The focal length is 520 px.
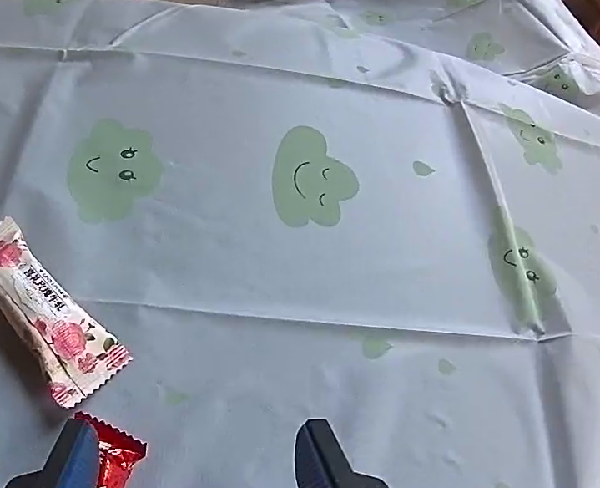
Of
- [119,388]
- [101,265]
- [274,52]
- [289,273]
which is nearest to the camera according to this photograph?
[119,388]

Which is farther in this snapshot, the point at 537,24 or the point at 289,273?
the point at 537,24

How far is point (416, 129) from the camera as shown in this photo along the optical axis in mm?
302

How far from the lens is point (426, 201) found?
26.7 centimetres

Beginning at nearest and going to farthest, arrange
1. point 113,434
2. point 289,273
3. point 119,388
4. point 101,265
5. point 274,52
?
point 113,434 → point 119,388 → point 101,265 → point 289,273 → point 274,52

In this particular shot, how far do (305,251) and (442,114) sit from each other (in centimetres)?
15.6

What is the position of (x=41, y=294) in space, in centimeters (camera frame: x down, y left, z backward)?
(1.8, 9.5, -17.2)

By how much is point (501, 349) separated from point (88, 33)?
29.8 centimetres

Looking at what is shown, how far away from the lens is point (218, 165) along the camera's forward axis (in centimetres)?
24.7

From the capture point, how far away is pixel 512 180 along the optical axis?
29.9 centimetres

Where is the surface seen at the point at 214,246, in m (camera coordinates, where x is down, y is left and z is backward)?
(0.001, 0.037, -0.219)

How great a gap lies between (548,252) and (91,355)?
0.243 meters

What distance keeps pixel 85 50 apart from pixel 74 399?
21.6cm

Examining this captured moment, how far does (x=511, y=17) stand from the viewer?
0.564 metres

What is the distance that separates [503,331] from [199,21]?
0.266 metres

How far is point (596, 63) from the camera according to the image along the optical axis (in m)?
0.500

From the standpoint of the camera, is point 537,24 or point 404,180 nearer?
point 404,180

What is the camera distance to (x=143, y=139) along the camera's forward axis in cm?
24.6

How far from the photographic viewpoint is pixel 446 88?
0.338 metres

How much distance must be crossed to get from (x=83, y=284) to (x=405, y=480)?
149 millimetres

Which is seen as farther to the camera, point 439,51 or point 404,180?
point 439,51

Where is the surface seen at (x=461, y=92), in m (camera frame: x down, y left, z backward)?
(-0.106, -0.117, -0.339)

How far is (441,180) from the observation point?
0.921ft
